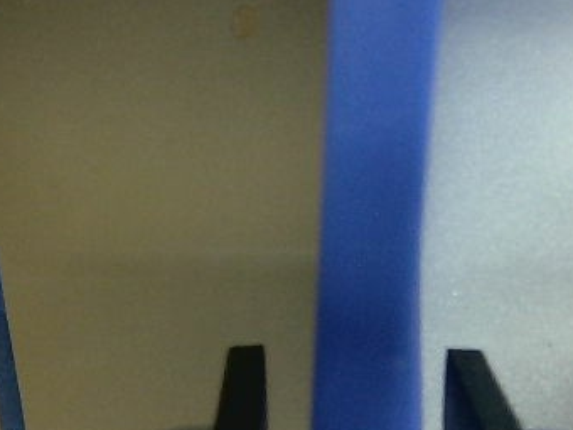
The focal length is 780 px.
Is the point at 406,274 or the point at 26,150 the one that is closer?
the point at 406,274

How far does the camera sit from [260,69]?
0.726 feet

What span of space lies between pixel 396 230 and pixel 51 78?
17.1cm

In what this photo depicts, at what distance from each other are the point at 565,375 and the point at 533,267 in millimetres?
31

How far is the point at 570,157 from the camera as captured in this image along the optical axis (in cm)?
19.4

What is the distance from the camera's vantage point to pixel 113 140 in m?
0.236

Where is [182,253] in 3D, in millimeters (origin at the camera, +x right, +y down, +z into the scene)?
(-32, 12, 245)

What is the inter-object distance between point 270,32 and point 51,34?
0.218 feet

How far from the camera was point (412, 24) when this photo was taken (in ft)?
0.265

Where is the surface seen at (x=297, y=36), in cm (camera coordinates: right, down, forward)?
(0.3, -5.0, 21.6)

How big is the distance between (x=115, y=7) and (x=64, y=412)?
0.458ft

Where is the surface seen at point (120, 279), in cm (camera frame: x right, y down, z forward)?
(-5.3, 2.0, 25.2)

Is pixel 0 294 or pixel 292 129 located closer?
pixel 292 129

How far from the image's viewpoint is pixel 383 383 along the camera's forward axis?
98 millimetres

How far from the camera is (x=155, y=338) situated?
25.7cm

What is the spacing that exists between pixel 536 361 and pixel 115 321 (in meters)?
0.130

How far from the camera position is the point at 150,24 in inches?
8.74

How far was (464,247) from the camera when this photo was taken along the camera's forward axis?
8.09 inches

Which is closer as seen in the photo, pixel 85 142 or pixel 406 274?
pixel 406 274

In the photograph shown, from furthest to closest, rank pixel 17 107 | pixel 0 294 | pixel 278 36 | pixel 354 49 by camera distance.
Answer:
pixel 0 294 > pixel 17 107 > pixel 278 36 > pixel 354 49

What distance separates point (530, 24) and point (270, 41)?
0.071 metres

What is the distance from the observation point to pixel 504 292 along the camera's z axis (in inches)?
8.19

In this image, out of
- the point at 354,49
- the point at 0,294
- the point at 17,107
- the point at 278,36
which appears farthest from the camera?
the point at 0,294
